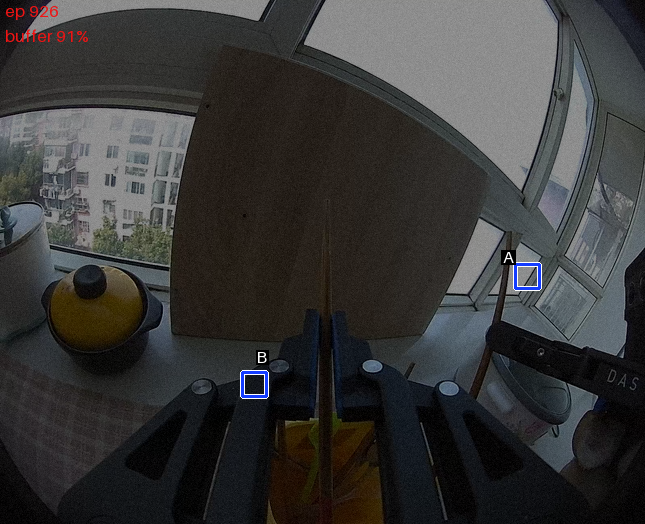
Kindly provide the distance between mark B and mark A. approximately 62.2 in
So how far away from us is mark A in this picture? approximately 42.4 in
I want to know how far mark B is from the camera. approximately 2.7 in
